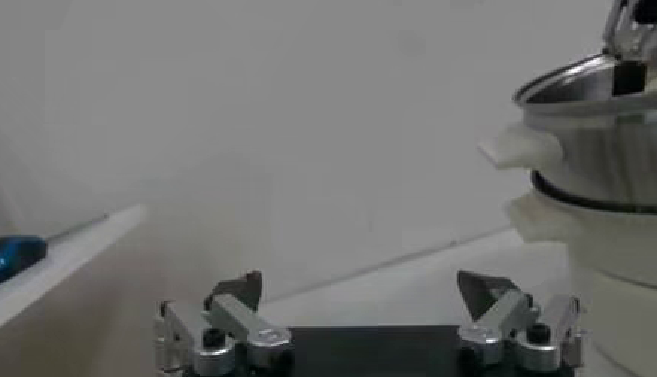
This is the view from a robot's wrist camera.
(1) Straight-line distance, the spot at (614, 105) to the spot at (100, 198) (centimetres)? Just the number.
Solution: 68.6
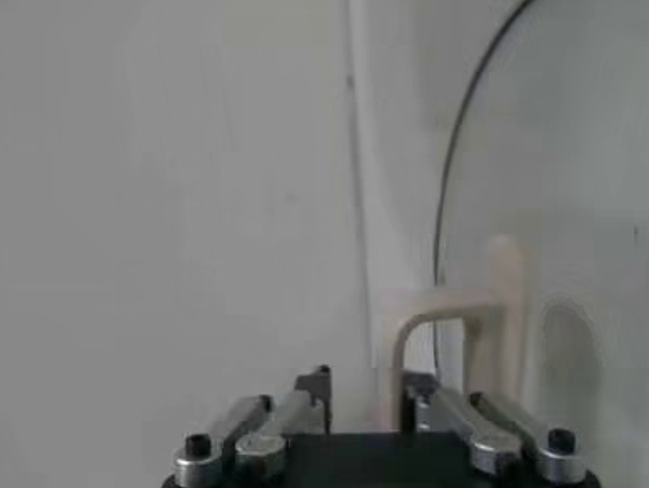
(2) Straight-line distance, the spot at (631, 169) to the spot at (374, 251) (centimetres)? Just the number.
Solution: 34.7
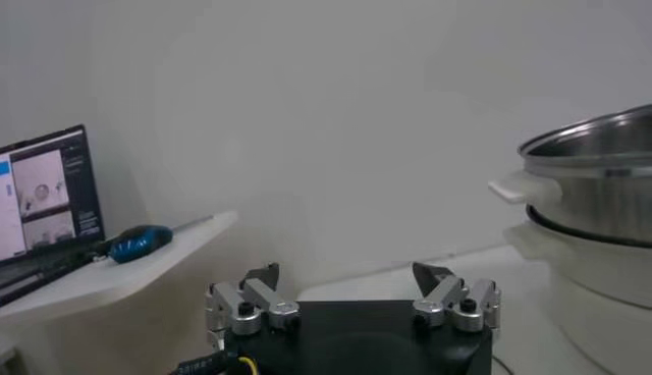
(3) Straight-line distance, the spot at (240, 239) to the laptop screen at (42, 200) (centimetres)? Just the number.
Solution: 41.7
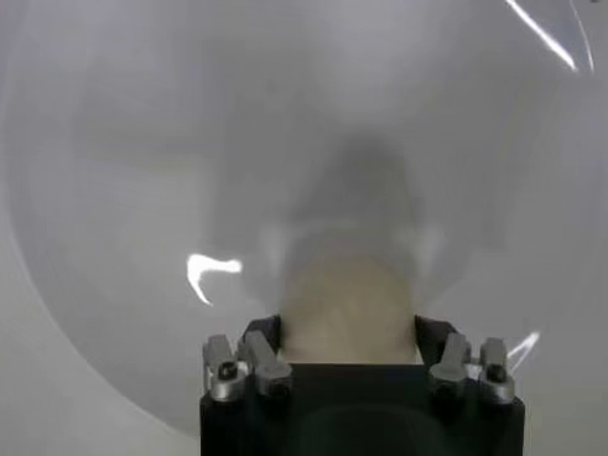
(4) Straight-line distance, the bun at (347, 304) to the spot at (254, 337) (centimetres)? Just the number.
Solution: 6.6
